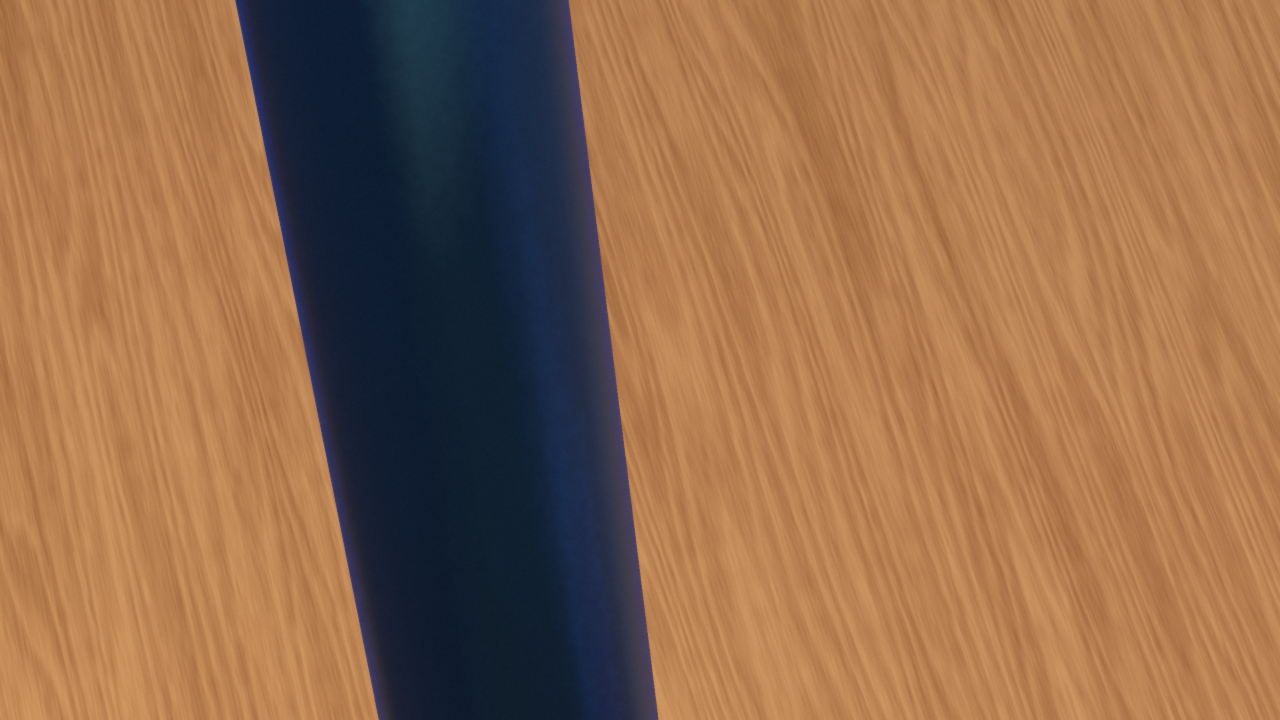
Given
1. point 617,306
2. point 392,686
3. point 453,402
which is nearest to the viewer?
point 453,402

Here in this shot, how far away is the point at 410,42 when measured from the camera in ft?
2.154

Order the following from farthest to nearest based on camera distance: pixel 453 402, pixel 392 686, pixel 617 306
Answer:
pixel 617 306 → pixel 392 686 → pixel 453 402

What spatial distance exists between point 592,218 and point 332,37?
0.230ft

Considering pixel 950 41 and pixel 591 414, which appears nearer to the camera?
pixel 591 414

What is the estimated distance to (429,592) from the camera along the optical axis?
751mm

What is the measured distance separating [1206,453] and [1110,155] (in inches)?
4.08

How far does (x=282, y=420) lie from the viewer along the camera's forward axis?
4.200 ft

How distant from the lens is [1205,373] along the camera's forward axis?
49.23 inches

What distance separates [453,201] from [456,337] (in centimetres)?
2.9

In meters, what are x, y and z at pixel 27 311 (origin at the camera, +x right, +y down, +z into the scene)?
(-0.172, -0.014, 1.313)

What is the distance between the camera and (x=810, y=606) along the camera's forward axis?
1.224 meters

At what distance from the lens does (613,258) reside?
51.09 inches

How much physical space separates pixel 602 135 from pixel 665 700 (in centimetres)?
18.9

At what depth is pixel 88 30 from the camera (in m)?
1.370

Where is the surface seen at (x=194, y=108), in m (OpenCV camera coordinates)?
(-0.129, -0.073, 1.348)

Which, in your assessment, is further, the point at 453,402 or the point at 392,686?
the point at 392,686

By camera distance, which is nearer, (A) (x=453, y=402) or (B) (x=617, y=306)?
(A) (x=453, y=402)

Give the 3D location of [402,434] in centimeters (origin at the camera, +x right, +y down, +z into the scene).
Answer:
(-3.7, 1.2, 72.2)

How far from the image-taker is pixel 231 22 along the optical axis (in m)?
1.365

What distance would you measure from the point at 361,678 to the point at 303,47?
0.581 m

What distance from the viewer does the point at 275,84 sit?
2.212ft

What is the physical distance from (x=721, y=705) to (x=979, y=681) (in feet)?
0.220
